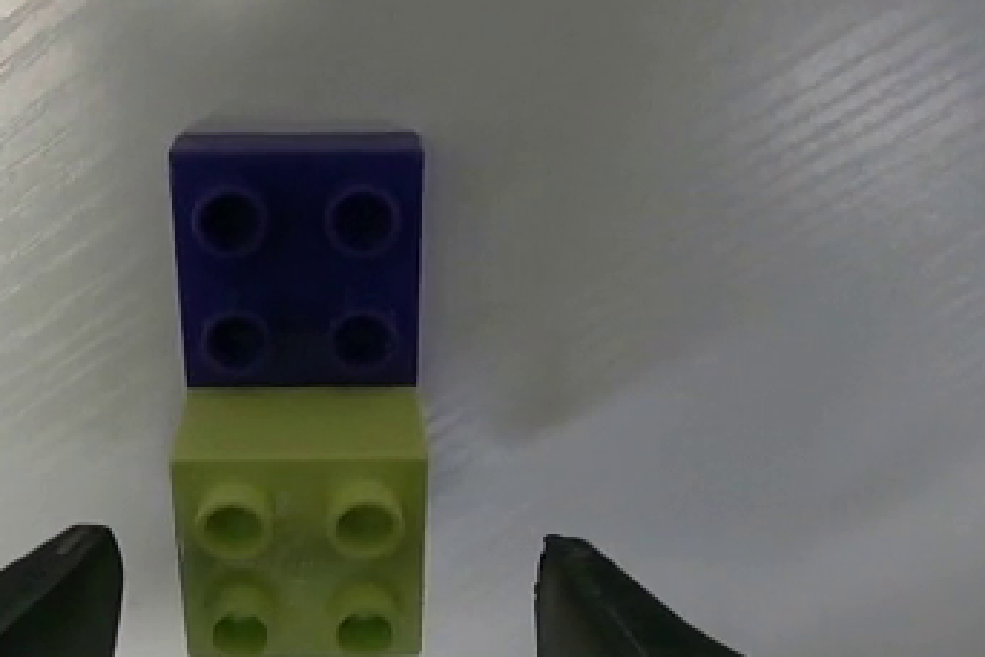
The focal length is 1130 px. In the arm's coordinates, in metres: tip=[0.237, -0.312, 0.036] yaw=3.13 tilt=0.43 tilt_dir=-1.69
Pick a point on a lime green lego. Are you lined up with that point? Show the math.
Lime green lego: pixel (297, 480)
Going straight down, the gripper lands at: (313, 558)
Error right in the image ≈ -0.001 m
Error up in the image ≈ 0.015 m
Image right, in the arm's axes = (cos(yaw), sin(yaw)) = (cos(3.13), sin(3.13)) = (-1.000, 0.012)
Image up, in the arm's axes = (-sin(yaw), cos(yaw)) = (-0.012, -1.000)
Move = error right × image right + error up × image up = -0.001 × (-1.000, 0.012) + 0.015 × (-0.012, -1.000) = (0.001, -0.015) m
Goal = tip + move = (0.237, -0.312) + (0.001, -0.015) = (0.238, -0.327) m
Distance to move = √(0.001² + (-0.015)²) = 0.015 m
Lined up (within 0.02 m)? 0.015 < 0.02, so yes
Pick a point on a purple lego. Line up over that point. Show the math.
Purple lego: pixel (297, 228)
Going straight down, the gripper lands at: (313, 558)
Error right in the image ≈ -0.001 m
Error up in the image ≈ 0.041 m
Image right, in the arm's axes = (cos(yaw), sin(yaw)) = (cos(3.13), sin(3.13)) = (-1.000, 0.012)
Image up, in the arm's axes = (-sin(yaw), cos(yaw)) = (-0.012, -1.000)
Move = error right × image right + error up × image up = -0.001 × (-1.000, 0.012) + 0.041 × (-0.012, -1.000) = (0.001, -0.041) m
Goal = tip + move = (0.237, -0.312) + (0.001, -0.041) = (0.238, -0.353) m
Distance to move = √(0.001² + (-0.041)²) = 0.041 m
Already lined up (within 0.02 m)? 0.041 ≥ 0.02, so no
